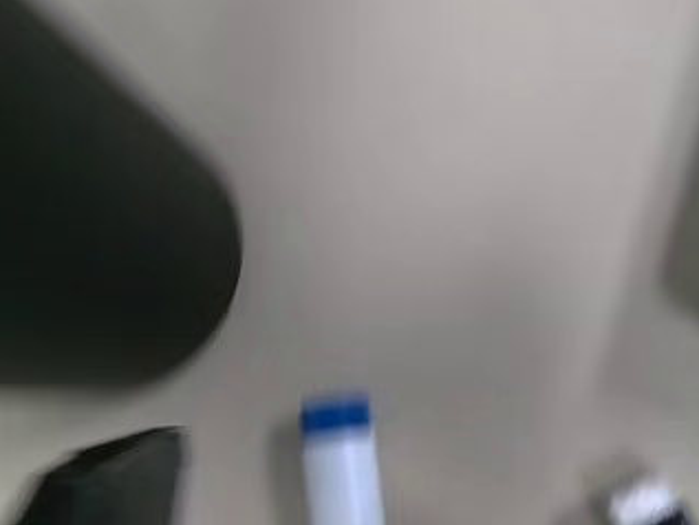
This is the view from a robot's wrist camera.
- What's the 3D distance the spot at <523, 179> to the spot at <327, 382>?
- My estimate is 2.2 in.
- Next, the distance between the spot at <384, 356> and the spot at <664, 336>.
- About 2.1 in, straight-line.
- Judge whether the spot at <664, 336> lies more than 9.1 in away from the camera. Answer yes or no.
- No.
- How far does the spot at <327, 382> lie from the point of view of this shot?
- Roughly 7.0 in from the viewpoint.
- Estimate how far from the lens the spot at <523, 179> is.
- The depth is 6.9 in.
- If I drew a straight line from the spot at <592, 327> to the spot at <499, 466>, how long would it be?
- roughly 1.3 in
